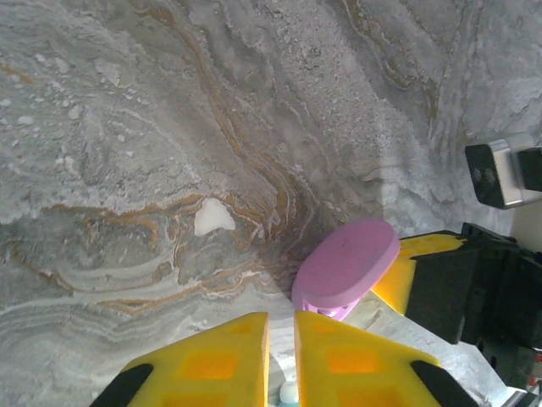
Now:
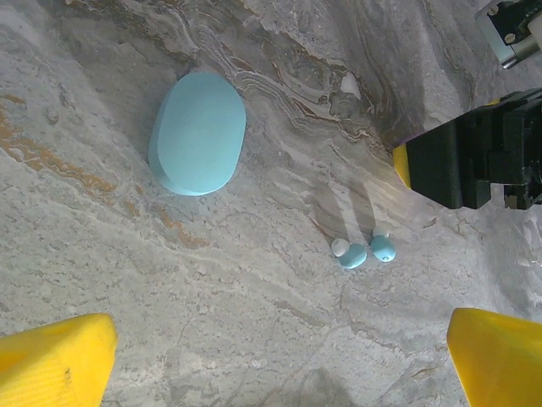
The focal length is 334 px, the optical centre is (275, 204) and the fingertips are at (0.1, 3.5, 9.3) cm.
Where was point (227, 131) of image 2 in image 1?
out of view
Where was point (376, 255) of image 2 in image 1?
out of view
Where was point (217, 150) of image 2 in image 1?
out of view
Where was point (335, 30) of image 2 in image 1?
[166, 141]
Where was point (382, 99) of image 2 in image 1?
[277, 205]
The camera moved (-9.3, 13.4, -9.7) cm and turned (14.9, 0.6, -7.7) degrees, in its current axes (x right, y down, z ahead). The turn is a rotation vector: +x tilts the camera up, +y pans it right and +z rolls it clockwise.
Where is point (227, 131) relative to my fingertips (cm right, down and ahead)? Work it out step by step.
In image 1: out of view, so can't triangulate
Estimated depth ≈ 16.2 cm
Right of the camera = (x - centre x) · depth / focal length = (227 - 275) · 16.2 / 334 = -2.3 cm
Down from the camera = (y - centre y) · depth / focal length = (131 - 204) · 16.2 / 334 = -3.5 cm
Offset = (right, down, depth) - fingertips = (-2.3, -3.5, 16.2) - (0.1, 3.5, 9.3) = (-2.4, -7.0, 6.9) cm
Between the fingers? no
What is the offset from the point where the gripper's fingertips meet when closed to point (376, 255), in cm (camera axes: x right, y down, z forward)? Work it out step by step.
In image 1: out of view, so can't triangulate
Estimated depth ≈ 25.1 cm
Right of the camera = (x - centre x) · depth / focal length = (376 - 275) · 25.1 / 334 = 7.6 cm
Down from the camera = (y - centre y) · depth / focal length = (255 - 204) · 25.1 / 334 = 3.8 cm
Offset = (right, down, depth) - fingertips = (7.6, 3.8, 25.1) - (0.1, 3.5, 9.3) = (7.5, 0.3, 15.8) cm
Between the fingers? no
